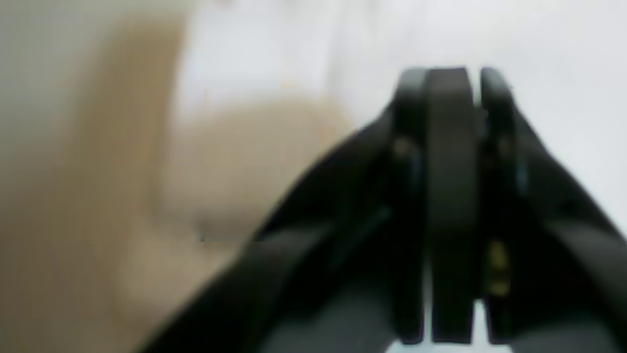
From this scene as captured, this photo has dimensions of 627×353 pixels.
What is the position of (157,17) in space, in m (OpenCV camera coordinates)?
(-0.037, -0.040, 0.170)

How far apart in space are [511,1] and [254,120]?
6.8 cm

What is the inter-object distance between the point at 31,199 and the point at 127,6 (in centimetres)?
5.1

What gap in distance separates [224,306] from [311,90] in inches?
3.58

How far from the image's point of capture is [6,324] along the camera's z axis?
157 mm

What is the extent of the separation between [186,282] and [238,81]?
0.156 feet

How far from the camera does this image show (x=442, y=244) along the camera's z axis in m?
0.094

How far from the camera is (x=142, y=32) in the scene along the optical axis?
0.170 metres

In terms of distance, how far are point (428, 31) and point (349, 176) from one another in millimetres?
73

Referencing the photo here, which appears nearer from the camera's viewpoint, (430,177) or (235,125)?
(430,177)

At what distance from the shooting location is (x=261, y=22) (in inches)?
6.42

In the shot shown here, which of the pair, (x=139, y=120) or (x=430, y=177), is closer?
(x=430, y=177)

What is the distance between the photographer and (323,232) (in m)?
0.082

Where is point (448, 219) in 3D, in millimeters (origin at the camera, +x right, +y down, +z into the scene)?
(20, 6, 94)

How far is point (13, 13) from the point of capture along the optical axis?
17.8 cm

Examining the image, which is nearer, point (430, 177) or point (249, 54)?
point (430, 177)

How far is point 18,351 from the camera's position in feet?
0.510

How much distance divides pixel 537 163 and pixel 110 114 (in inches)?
4.33

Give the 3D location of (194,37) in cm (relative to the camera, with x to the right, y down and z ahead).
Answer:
(-2.8, -3.4, 16.6)

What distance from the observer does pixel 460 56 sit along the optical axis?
0.490 ft

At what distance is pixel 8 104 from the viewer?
172 mm
